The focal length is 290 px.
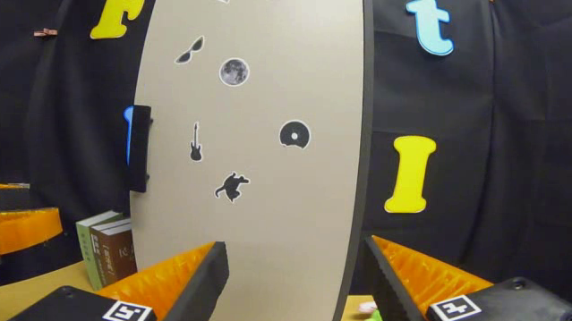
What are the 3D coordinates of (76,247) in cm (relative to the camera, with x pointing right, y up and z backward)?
(-82.6, -44.3, -88.8)

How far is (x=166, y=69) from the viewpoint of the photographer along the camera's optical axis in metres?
0.390

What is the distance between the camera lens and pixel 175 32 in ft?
1.258

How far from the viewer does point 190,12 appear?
38.0cm

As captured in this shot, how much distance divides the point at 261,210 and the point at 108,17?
3.282 ft

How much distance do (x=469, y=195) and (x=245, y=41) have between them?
0.998 metres

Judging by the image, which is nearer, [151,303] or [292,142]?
[151,303]

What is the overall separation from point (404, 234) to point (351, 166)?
0.716 meters

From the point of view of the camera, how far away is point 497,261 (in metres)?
0.801

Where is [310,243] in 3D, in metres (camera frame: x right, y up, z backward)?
(0.035, -0.143, -0.416)

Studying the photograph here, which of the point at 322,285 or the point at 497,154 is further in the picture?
the point at 497,154

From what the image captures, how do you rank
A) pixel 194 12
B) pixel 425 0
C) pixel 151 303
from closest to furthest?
pixel 151 303, pixel 194 12, pixel 425 0

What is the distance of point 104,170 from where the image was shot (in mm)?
854

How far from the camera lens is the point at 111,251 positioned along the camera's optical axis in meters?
0.570

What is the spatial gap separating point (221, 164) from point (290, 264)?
20.1cm

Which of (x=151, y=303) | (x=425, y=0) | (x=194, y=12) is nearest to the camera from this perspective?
(x=151, y=303)

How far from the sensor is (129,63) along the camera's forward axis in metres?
0.823

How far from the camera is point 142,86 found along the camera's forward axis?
392 mm

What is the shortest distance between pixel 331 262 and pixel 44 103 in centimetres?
112.7

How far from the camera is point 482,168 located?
91.0 cm

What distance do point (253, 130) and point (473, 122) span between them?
890mm

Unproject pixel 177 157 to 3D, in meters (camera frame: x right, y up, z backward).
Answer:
(-0.159, 0.000, -0.403)

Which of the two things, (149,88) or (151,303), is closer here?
(151,303)
